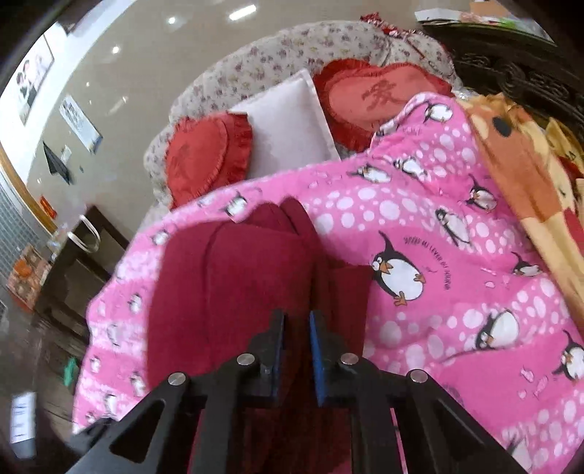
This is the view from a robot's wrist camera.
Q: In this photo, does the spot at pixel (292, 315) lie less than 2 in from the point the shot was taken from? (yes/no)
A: No
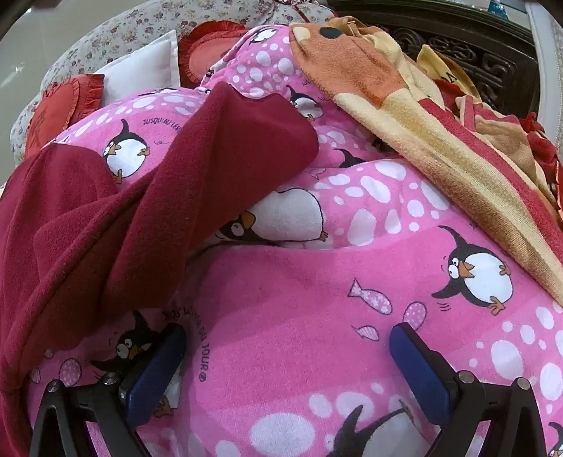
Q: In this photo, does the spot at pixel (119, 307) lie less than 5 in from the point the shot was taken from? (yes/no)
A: Yes
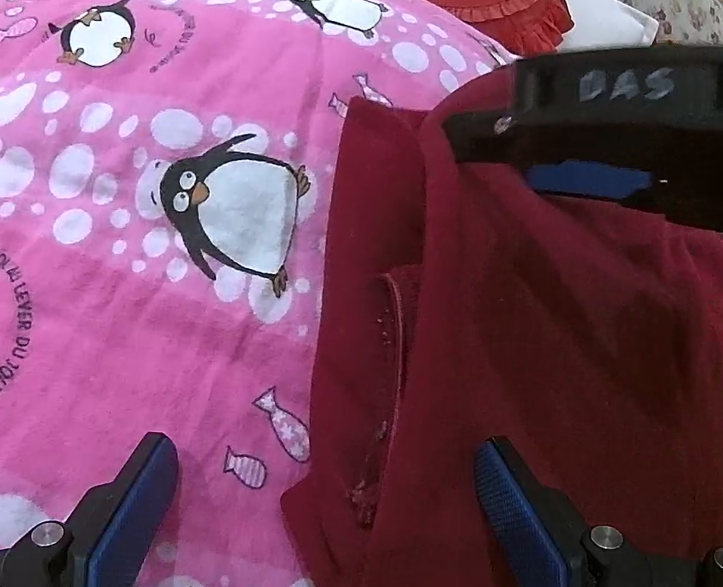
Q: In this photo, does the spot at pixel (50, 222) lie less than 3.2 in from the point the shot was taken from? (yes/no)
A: No
